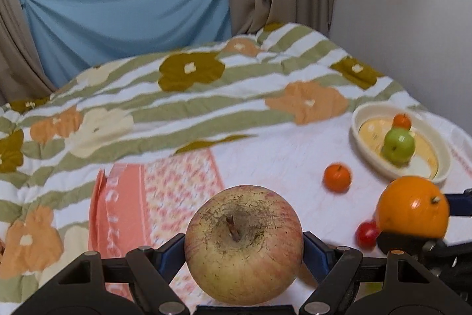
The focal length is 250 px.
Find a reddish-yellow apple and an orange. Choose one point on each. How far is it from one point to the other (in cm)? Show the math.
Reddish-yellow apple: pixel (244, 243), depth ≈ 11.8 cm
Orange: pixel (413, 206), depth ≈ 13.2 cm
Difference across the image ≈ 11.0 cm
Depth difference = 13.2 - 11.8 = 1.4 cm
Distance = sqrt(difference across the image^2 + depth difference^2) = sqrt(11.0^2 + 1.4^2) = 11.1 cm
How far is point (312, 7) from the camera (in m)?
1.18
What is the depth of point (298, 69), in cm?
84.3
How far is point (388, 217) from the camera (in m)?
0.14
